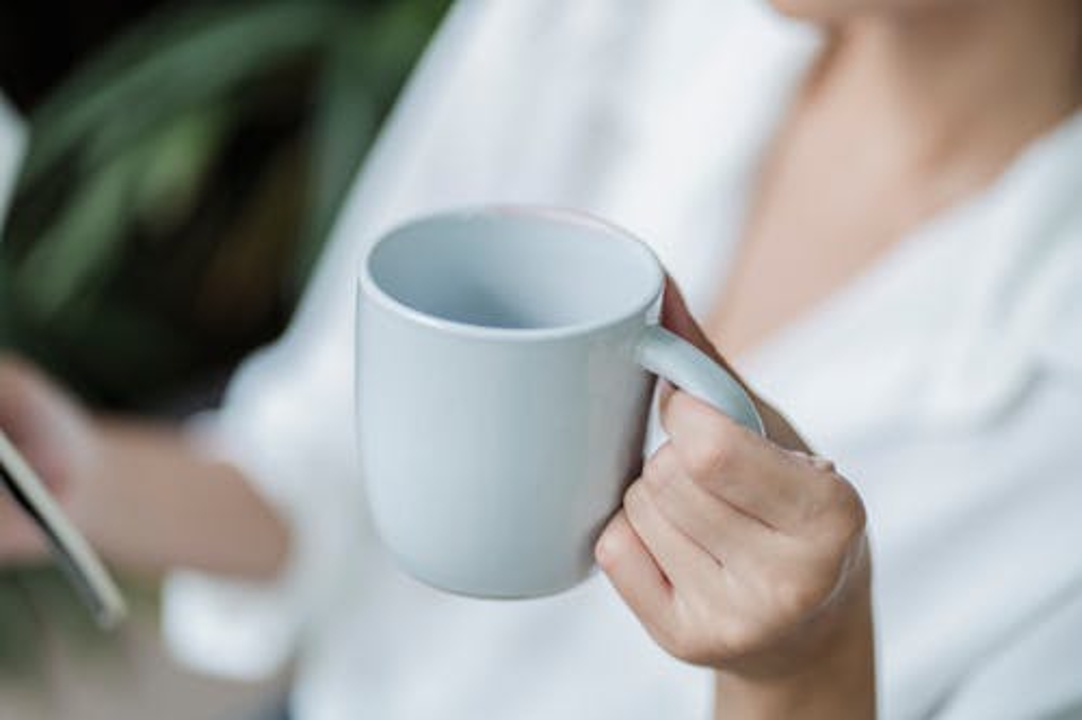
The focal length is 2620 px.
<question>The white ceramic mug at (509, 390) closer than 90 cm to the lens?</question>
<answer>Yes</answer>
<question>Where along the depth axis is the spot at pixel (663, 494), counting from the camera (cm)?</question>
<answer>Roughly 70.7 cm</answer>
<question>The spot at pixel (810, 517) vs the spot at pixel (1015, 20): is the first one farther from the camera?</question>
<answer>No</answer>
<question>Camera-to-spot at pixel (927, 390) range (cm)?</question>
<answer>Roughly 101.0 cm</answer>
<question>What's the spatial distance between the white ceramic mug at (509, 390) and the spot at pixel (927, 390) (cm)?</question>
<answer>Roughly 35.8 cm</answer>
